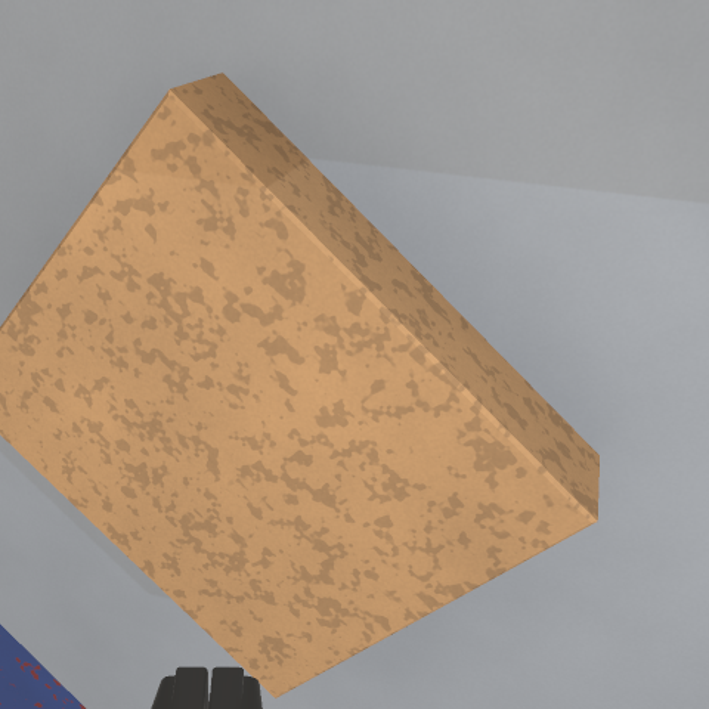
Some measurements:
the box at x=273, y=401 left or right of hand: Right.
the spot at x=135, y=14 side relative to gripper (left/right): Left.
remaining end effector advance to the box: 4.4cm.
jaw tip to the spot at x=14, y=597 distance: 15.2cm.
Tool tip up/down in camera frame to the box: Up.
